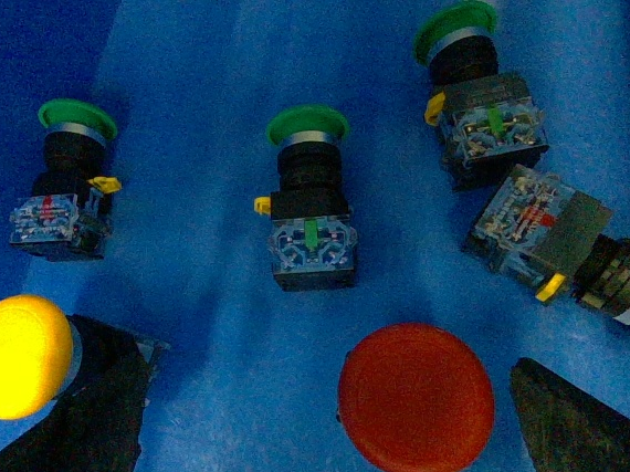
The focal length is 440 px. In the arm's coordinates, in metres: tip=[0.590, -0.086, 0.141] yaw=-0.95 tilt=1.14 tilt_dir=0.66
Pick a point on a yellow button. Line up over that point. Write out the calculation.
Yellow button: at (17, 348)
Spot straight below the gripper: (321, 452)
Gap right in the picture: about -0.090 m
Gap up in the picture: about 0.015 m
Picture right, in the arm's axes = (cos(yaw), sin(yaw)) = (cos(-0.95), sin(-0.95)) = (0.582, -0.813)
Picture up, in the arm's axes = (-sin(yaw), cos(yaw)) = (0.813, 0.582)
Move = gap right * picture right + gap up * picture up = -0.090 * (0.582, -0.813) + 0.015 * (0.813, 0.582) = (-0.040, 0.082) m
Goal = tip + move = (0.590, -0.086) + (-0.040, 0.082) = (0.550, -0.004) m
Distance to move = sqrt((-0.040)^2 + 0.082^2) = 0.091 m
Lined up before the move (within 0.02 m)? 0.091 >= 0.02, so no
